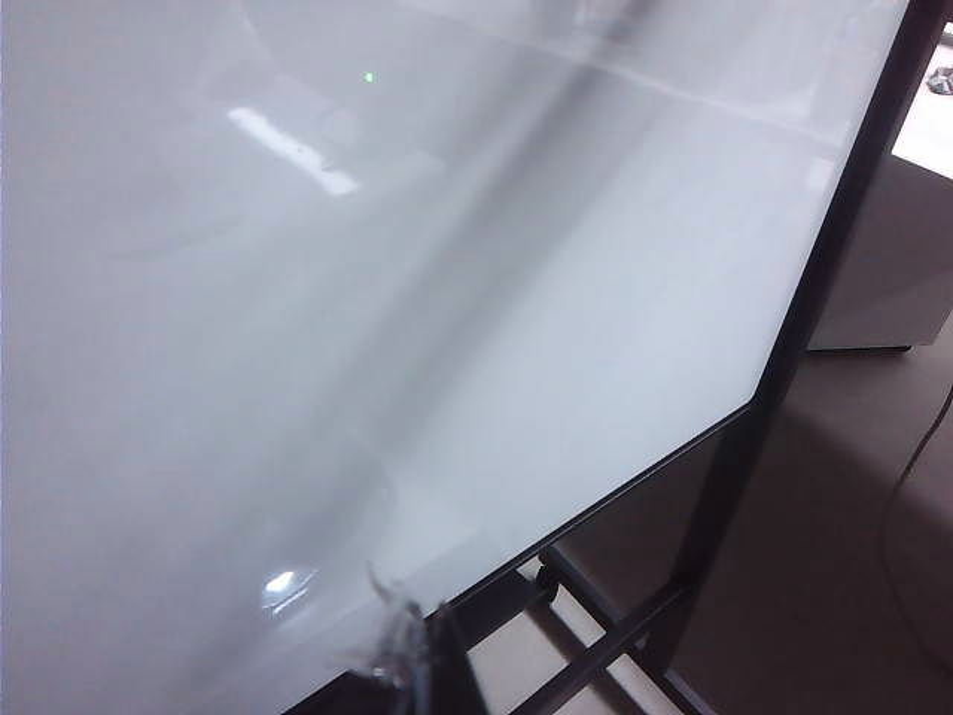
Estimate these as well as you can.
how far left-right is the glossy whiteboard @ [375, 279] relative to the hand
A) 4.4 cm to the left
B) 4.4 cm to the right
Answer: A)
What distance separates the glossy whiteboard from the camera?
A) 16.3 cm
B) 8.7 cm
C) 30.6 cm
Answer: C)
